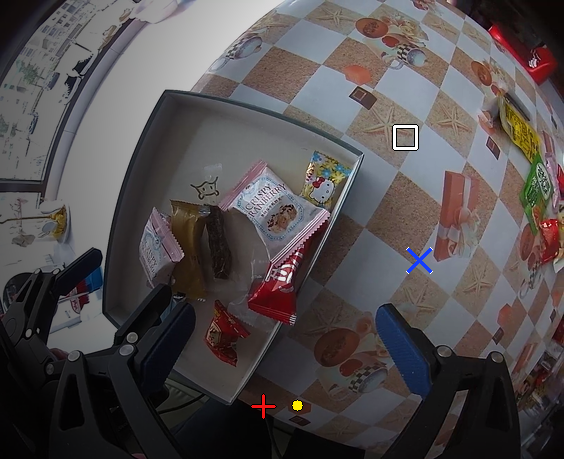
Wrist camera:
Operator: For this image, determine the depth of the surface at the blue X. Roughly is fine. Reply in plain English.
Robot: Around 0.25 m.
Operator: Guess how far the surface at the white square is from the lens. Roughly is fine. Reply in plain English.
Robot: Somewhere near 0.24 m.
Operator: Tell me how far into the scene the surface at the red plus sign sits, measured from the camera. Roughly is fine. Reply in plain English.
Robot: Around 0.31 m.
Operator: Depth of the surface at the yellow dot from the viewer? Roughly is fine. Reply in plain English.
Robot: That's 0.30 m.
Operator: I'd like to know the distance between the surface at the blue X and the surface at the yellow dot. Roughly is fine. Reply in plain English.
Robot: 0.30 m or so.
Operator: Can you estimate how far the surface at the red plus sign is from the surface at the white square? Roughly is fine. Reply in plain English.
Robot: Close to 0.48 m.
